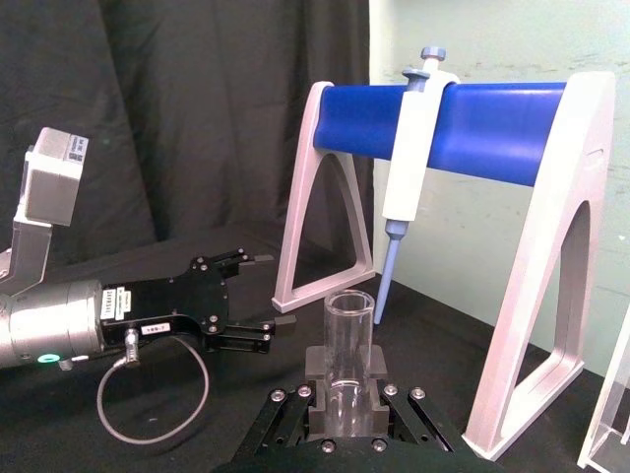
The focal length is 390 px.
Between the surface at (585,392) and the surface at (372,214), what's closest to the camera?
The surface at (585,392).

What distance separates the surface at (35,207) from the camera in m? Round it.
0.21 m.

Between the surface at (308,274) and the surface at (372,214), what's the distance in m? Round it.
0.36 m.

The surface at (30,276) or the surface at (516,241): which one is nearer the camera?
The surface at (30,276).

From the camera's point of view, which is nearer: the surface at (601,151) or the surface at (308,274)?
The surface at (601,151).

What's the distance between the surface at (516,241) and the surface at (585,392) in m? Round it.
0.40 m.

